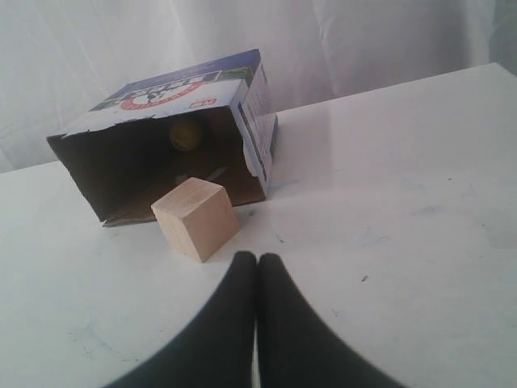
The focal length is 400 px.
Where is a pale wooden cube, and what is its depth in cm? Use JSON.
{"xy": [195, 214], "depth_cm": 40.4}
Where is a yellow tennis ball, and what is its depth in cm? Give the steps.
Pixel: (186, 132)
Opposite edges: (169, 134), (202, 134)
Apparent size = 202 - 169 = 33 px
True size ≈ 5.4 cm
Depth = focal length × true size / apparent size = 400 × 5.4 / 33 = 65.5 cm
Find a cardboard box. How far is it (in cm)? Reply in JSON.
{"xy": [117, 153], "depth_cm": 57.9}
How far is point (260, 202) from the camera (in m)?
0.493
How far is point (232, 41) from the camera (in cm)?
75.3
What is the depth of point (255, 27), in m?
0.736
